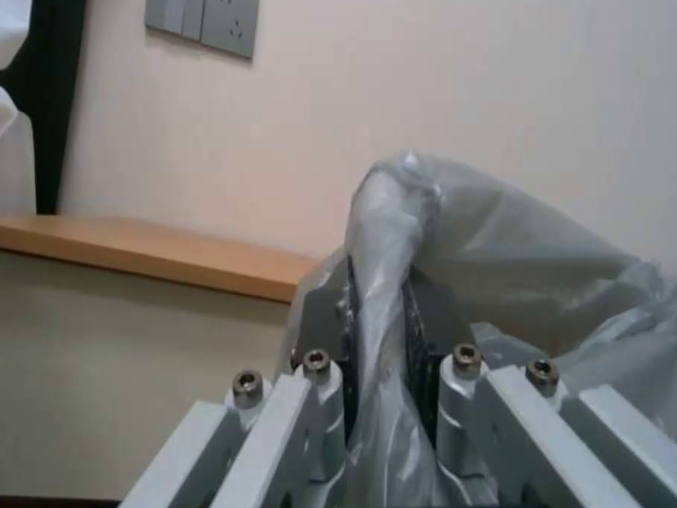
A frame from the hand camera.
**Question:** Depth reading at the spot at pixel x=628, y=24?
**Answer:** 0.754 m

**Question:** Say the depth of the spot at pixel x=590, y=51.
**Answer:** 0.748 m

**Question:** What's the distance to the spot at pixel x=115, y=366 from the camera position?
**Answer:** 0.312 m

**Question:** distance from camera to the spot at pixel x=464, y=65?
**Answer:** 0.711 m

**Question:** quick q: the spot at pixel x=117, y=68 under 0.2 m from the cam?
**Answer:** nope

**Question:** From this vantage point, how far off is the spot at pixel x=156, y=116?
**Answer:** 0.605 m

